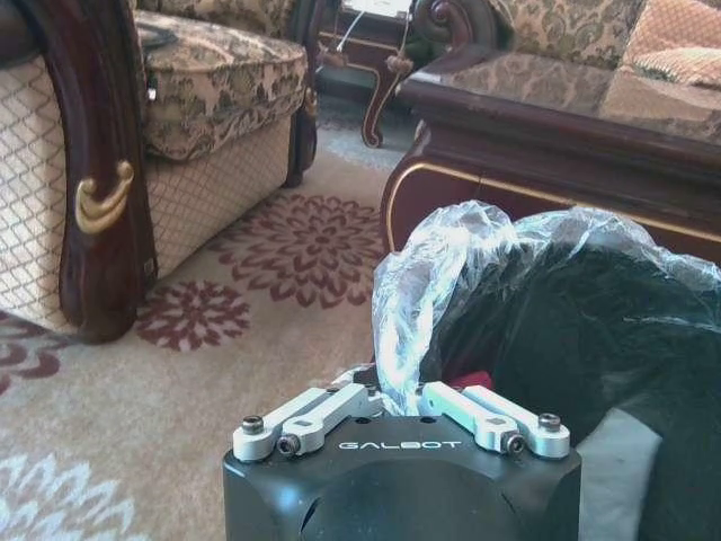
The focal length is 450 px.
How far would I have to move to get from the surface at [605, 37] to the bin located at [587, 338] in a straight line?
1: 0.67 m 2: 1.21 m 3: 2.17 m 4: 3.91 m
3
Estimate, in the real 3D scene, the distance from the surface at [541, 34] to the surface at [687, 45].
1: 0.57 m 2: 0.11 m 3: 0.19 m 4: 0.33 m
1
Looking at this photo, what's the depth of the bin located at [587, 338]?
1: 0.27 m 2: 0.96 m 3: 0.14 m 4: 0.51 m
1
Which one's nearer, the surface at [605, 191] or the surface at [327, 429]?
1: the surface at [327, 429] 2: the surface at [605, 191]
1
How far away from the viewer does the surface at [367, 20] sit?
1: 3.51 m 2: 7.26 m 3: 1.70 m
3
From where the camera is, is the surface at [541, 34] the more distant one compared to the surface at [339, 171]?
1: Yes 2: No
1
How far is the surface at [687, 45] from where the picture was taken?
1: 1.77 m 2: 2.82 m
1
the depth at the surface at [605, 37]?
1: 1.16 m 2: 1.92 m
2
